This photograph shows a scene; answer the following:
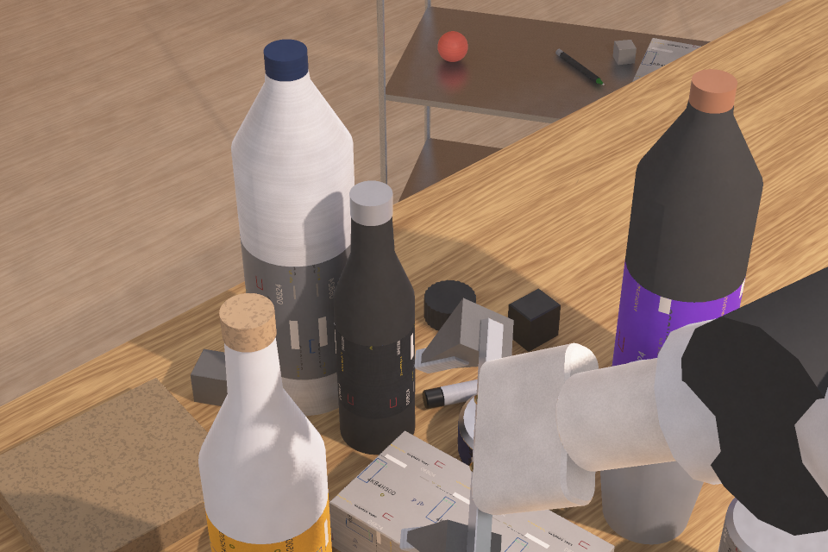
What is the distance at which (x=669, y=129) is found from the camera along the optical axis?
94.8 centimetres

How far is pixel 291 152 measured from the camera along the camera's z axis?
96.1 cm

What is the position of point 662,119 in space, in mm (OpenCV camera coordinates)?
(260, -163, 1445)

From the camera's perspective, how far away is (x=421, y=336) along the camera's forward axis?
1.186 metres

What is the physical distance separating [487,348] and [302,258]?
340 millimetres

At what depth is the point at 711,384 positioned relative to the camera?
0.552 m

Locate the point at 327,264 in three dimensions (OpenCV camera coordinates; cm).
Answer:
(-6.4, -0.9, 102.2)

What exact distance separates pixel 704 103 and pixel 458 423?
1.036ft

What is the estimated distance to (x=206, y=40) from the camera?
11.022 feet

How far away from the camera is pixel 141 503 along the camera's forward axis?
1008mm

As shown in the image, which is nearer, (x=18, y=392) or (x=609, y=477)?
(x=609, y=477)

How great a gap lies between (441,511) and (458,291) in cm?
27.3

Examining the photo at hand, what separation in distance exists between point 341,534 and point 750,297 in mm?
452

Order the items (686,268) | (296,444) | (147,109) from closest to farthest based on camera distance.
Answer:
1. (296,444)
2. (686,268)
3. (147,109)

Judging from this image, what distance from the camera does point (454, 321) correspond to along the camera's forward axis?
2.301 feet

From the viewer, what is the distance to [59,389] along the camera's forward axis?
113.8cm

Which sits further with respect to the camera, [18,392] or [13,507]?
[18,392]
